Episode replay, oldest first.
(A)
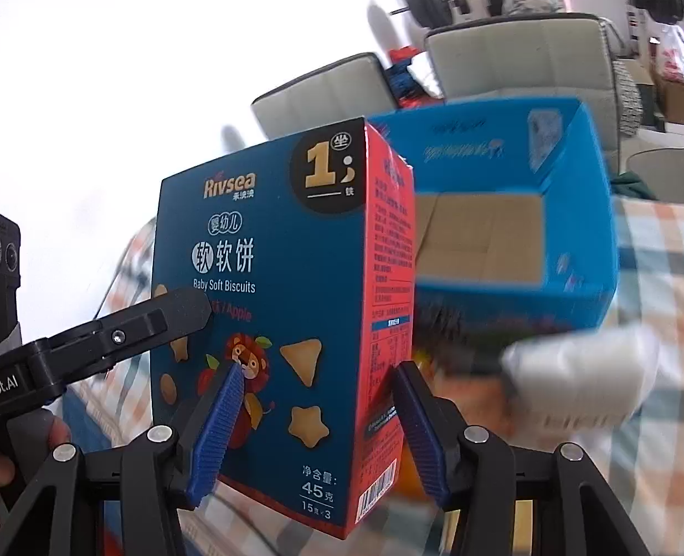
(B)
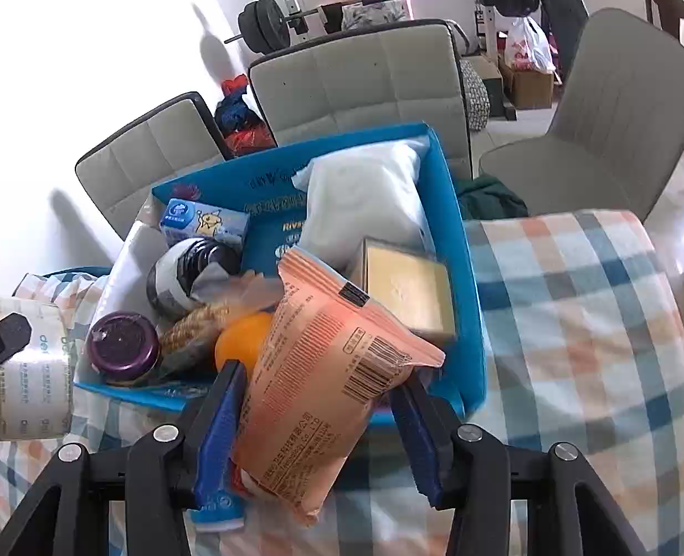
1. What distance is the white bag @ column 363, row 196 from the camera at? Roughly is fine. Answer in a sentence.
From the viewpoint of this photo, the white bag @ column 363, row 196 is 24 centimeters away.
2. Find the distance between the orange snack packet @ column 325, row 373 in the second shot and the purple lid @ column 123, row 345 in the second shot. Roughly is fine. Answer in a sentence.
The purple lid @ column 123, row 345 in the second shot lies at a distance from the orange snack packet @ column 325, row 373 in the second shot of about 24 centimeters.
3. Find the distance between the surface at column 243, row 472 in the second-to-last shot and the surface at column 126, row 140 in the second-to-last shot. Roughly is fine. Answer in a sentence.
The distance separating the surface at column 243, row 472 in the second-to-last shot and the surface at column 126, row 140 in the second-to-last shot is roughly 88 centimeters.
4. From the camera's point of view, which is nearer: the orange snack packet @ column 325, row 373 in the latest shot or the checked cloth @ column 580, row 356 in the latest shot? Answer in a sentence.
Of the orange snack packet @ column 325, row 373 in the latest shot and the checked cloth @ column 580, row 356 in the latest shot, the lower depth value goes to the orange snack packet.
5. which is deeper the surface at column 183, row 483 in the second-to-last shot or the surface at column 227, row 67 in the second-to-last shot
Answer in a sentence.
Ranking the surface at column 183, row 483 in the second-to-last shot and the surface at column 227, row 67 in the second-to-last shot by depth, the farther comes out as the surface at column 227, row 67 in the second-to-last shot.
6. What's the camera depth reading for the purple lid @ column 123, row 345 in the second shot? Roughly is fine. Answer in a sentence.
The scene depth at the purple lid @ column 123, row 345 in the second shot is 25 centimeters.
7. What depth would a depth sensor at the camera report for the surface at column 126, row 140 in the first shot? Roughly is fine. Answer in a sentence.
The surface at column 126, row 140 in the first shot has a depth from the camera of 70 centimeters.
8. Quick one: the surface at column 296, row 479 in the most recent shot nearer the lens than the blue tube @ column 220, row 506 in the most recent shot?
Yes.
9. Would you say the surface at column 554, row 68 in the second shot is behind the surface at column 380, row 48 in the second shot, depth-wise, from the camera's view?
Yes.
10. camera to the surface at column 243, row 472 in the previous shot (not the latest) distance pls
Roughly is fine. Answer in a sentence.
Along the camera's viewing axis, the surface at column 243, row 472 in the previous shot (not the latest) is 12 centimeters out.
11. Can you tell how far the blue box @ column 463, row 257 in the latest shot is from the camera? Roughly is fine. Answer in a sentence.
The distance from the camera to the blue box @ column 463, row 257 in the latest shot comes out to 20 centimeters.
